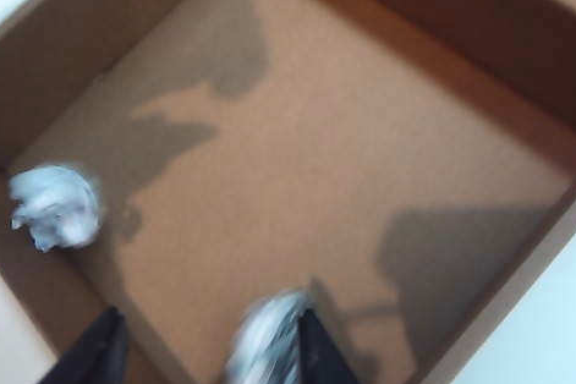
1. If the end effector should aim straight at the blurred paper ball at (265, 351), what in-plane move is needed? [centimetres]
Right: 0.8 cm, then down: 8.5 cm
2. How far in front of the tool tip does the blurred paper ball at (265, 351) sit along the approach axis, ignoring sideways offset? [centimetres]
5.7 cm
